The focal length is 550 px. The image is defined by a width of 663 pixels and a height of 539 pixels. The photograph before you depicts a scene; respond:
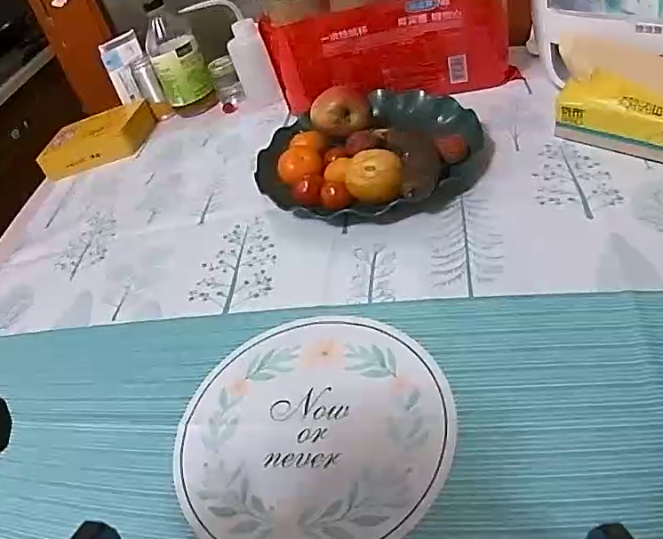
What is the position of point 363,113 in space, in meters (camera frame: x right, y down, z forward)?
(0.034, -0.176, 0.593)

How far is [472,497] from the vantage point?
30.3cm

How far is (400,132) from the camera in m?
0.557

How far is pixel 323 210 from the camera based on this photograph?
1.697 feet

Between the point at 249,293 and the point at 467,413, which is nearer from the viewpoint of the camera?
the point at 467,413

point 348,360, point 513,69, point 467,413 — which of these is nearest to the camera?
point 467,413

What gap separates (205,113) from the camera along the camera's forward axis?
2.674 feet

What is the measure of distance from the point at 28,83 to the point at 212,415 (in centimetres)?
182.5

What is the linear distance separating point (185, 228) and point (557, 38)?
47.9cm

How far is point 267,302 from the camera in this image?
47.1 centimetres

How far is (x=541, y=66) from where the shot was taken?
687 millimetres

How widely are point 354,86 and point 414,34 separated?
101 millimetres

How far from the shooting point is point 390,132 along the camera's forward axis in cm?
56.9

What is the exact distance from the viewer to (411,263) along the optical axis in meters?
0.461

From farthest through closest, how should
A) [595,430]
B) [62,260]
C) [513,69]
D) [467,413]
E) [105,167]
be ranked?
1. [105,167]
2. [513,69]
3. [62,260]
4. [467,413]
5. [595,430]

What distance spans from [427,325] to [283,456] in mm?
147

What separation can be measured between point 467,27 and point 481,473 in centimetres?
50.5

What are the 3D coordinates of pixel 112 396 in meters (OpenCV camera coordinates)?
(-0.193, 0.105, 0.439)

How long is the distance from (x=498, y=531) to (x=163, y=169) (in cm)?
61.3

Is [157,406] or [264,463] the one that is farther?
[157,406]

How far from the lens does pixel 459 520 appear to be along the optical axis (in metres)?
0.294

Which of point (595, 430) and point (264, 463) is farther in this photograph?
point (264, 463)

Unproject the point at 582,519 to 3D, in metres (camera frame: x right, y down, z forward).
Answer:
(0.150, 0.144, 0.272)
